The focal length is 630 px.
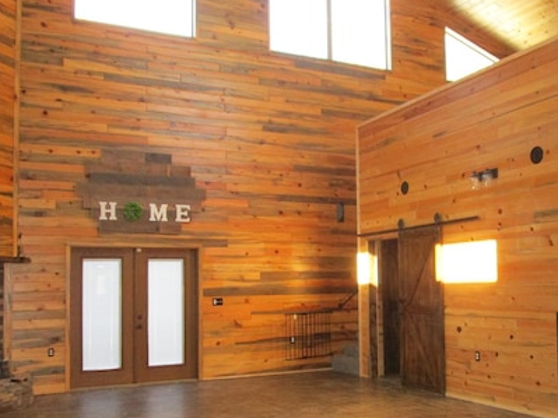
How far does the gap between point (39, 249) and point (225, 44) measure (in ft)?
13.3

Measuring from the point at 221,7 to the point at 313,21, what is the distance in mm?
1638

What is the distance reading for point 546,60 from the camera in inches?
245

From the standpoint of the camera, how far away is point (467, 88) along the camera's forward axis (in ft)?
23.8

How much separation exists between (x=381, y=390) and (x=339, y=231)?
3.20 metres

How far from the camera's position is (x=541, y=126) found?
6.21m

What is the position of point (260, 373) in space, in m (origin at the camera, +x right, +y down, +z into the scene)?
(-0.27, 2.51, 9.58)

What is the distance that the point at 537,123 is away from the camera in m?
6.26

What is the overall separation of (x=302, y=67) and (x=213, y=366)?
492 cm

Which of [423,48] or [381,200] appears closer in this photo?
[381,200]

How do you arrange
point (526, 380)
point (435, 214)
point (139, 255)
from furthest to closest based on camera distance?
point (139, 255) > point (435, 214) > point (526, 380)

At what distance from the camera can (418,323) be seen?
7825mm

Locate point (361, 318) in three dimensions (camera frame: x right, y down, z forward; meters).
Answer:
(1.22, 1.61, 9.20)

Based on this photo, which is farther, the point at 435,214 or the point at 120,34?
the point at 120,34

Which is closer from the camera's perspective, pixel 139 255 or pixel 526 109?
pixel 526 109

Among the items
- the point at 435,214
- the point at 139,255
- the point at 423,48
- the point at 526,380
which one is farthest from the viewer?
the point at 423,48

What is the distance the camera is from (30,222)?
8551 mm

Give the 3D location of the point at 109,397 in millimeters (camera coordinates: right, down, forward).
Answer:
(-2099, 2356, 7970)

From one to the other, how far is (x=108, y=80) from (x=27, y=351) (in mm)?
3825

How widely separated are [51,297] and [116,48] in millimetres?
3572

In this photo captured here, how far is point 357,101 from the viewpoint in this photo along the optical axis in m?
10.8

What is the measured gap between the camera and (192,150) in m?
9.55

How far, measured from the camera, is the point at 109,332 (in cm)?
890
